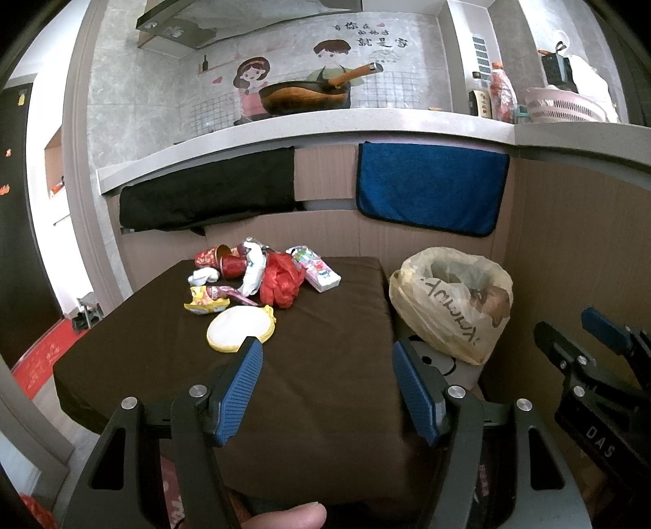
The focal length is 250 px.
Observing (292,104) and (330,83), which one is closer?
(330,83)

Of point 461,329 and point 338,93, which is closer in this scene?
point 461,329

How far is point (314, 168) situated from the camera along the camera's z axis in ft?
1.786

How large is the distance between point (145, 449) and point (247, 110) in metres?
1.291

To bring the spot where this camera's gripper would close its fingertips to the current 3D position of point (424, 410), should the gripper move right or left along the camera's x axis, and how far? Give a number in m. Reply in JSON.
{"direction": "right", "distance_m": 0.033}

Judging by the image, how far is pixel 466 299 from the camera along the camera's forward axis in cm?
34.7

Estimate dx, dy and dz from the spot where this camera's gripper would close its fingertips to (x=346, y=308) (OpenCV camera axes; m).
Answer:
(0.033, 0.020, 0.279)

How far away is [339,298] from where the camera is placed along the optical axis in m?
0.438

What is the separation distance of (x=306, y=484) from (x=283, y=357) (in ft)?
0.568

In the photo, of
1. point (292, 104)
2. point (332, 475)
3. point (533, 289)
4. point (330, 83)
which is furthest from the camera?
point (292, 104)

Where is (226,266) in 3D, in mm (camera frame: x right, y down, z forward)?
(-214, -18, 506)

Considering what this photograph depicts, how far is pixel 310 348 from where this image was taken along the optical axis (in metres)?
0.323

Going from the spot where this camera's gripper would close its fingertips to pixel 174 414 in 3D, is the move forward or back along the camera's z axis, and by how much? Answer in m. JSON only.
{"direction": "back", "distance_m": 0.073}

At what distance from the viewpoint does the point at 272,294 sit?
0.399m

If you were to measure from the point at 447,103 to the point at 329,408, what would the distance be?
120.9 centimetres

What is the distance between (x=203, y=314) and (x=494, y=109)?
998mm

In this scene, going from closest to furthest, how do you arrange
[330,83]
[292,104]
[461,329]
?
[461,329] → [330,83] → [292,104]

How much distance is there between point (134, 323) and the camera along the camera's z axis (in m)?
0.376

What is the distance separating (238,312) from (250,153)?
16.06 inches

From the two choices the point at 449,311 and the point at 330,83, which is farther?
the point at 330,83

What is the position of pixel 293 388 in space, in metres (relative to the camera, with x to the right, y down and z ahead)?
(-0.037, 0.128, 0.262)

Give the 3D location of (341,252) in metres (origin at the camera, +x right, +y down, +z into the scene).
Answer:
(0.038, -0.056, 0.629)

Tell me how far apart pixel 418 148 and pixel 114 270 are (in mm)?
1109

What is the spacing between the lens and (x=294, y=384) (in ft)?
0.875

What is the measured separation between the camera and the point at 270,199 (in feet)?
1.893

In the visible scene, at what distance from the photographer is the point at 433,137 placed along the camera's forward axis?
0.469m

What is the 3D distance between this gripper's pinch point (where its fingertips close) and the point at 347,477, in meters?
0.143
